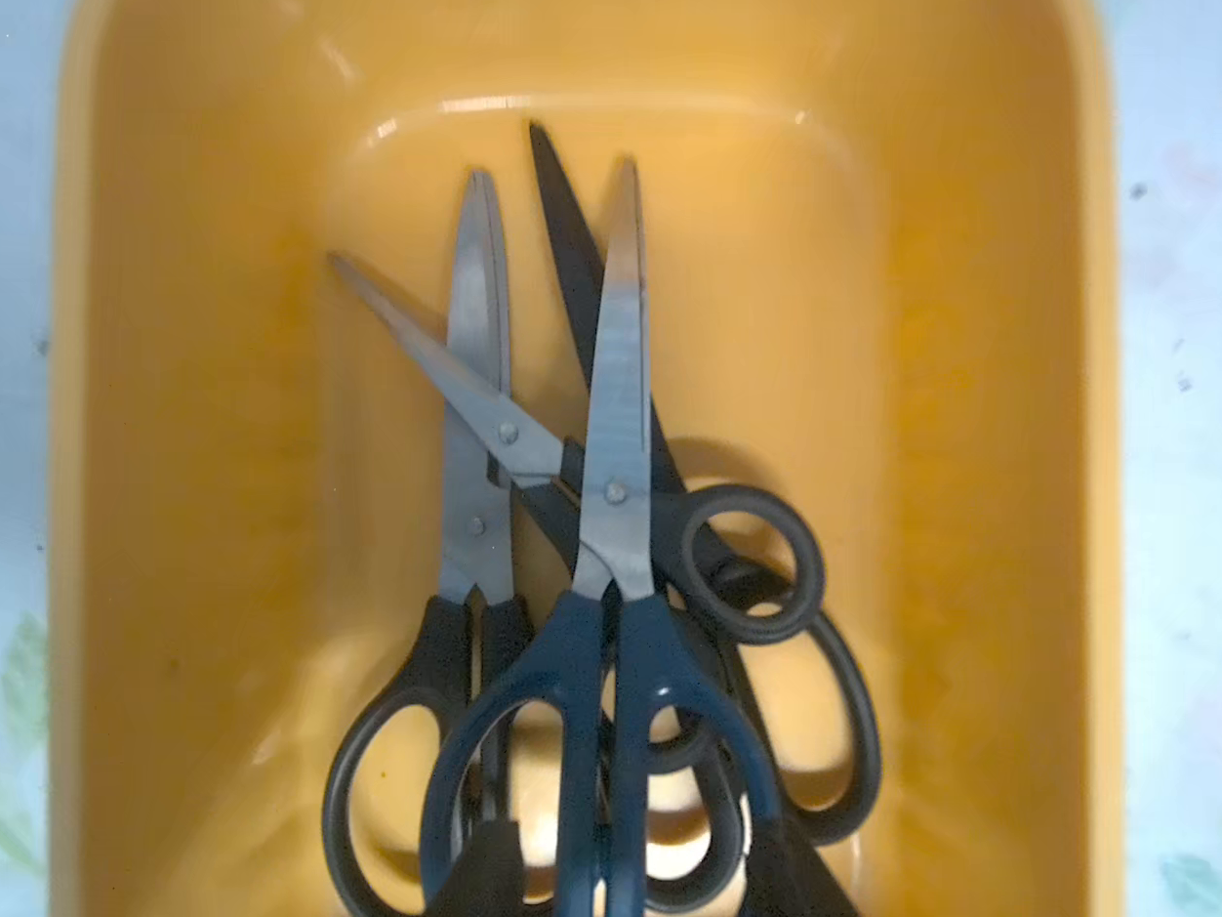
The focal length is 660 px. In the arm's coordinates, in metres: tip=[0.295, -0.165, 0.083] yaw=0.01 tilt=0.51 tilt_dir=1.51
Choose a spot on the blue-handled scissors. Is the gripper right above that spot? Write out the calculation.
Blue-handled scissors: pixel (553, 675)
Where the gripper would land: (632, 770)
Gap right in the picture ≈ -0.014 m
Gap up in the picture ≈ 0.013 m
Picture right, in the arm's axes = (cos(yaw), sin(yaw)) = (cos(0.01), sin(0.01)) = (1.000, 0.010)
Picture up, in the arm's axes = (-sin(yaw), cos(yaw)) = (-0.010, 1.000)
Move = gap right × picture right + gap up × picture up = -0.014 × (1.000, 0.010) + 0.013 × (-0.010, 1.000) = (-0.014, 0.013) m
Goal = tip + move = (0.295, -0.165) + (-0.014, 0.013) = (0.281, -0.152) m
Length of the move = √((-0.014)² + 0.013²) = 0.019 m
Lined up (within 0.02 m)? 0.019 < 0.02, so yes
